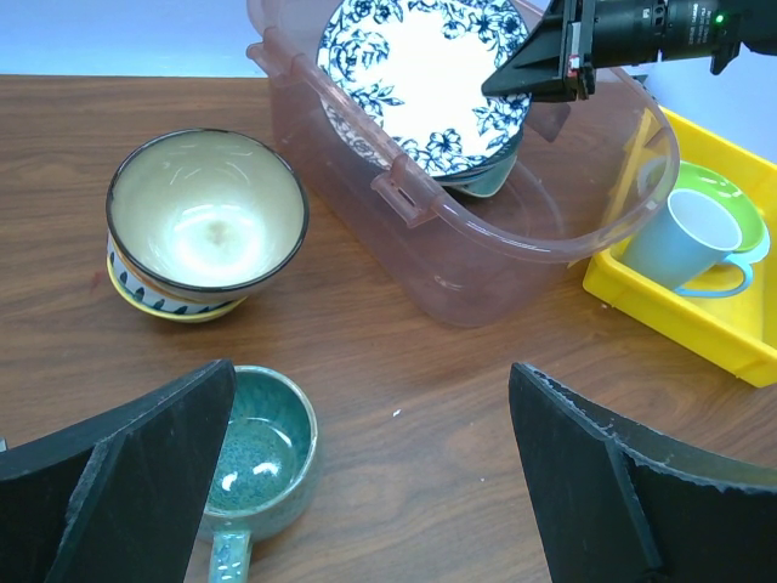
> If the teal mug at <268, 468> were pushed directly toward the centre of the photo, which way would it move in the image, right or left?
right
> If you covered the left half of this photo with your hand, would most of the teal mug at <268, 468> still be visible?
no
